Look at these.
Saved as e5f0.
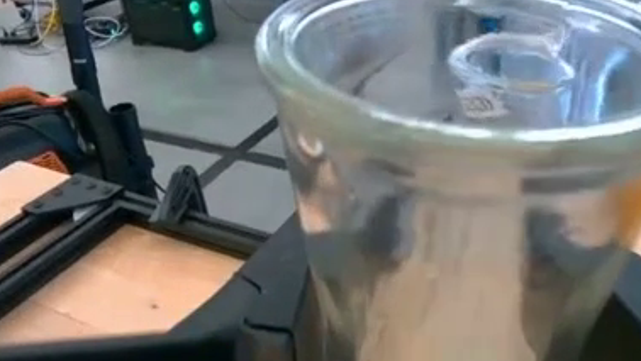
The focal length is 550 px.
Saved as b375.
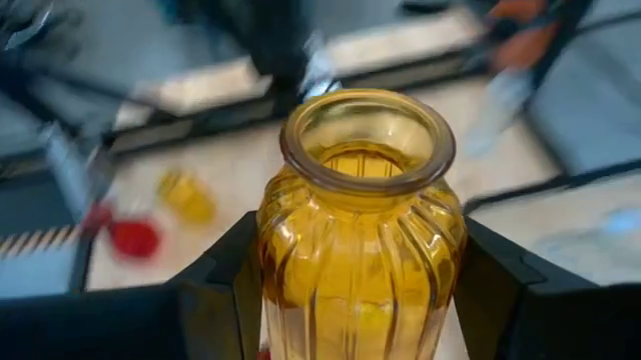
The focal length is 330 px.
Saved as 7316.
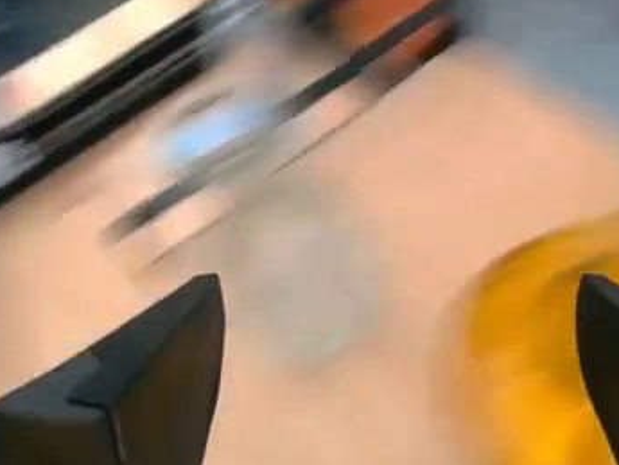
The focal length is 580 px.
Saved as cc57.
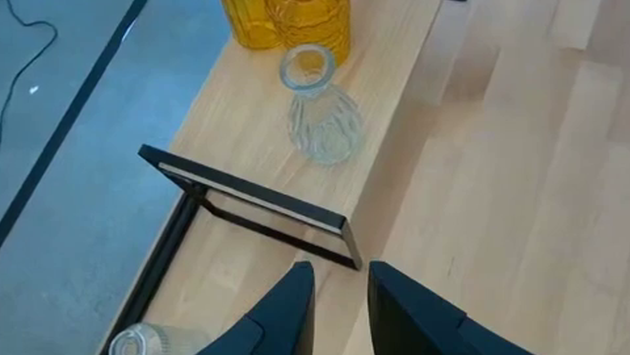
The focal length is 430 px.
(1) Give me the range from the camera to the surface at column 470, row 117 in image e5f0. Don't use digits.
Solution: nine centimetres
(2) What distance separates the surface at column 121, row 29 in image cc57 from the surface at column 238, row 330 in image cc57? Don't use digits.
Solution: two hundred fifteen centimetres
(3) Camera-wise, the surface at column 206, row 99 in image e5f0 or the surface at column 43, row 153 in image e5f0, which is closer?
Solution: the surface at column 43, row 153 in image e5f0
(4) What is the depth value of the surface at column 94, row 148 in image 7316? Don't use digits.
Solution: fifty-seven centimetres
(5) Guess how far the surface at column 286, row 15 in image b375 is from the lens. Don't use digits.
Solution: forty-four centimetres
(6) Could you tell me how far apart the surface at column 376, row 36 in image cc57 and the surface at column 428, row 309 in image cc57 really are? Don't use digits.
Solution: thirty-nine centimetres
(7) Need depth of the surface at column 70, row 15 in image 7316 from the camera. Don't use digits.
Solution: two hundred twenty-eight centimetres
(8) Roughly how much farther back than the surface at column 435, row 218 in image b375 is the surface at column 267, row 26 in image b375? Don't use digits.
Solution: thirty-six centimetres
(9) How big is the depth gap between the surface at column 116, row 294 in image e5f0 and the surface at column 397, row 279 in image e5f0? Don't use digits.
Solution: thirty-eight centimetres
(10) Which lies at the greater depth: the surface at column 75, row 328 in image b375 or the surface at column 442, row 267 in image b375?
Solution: the surface at column 442, row 267 in image b375
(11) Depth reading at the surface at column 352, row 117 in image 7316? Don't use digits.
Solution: fifty centimetres
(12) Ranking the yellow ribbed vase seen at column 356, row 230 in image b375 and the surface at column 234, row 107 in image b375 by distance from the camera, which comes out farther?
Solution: the surface at column 234, row 107 in image b375
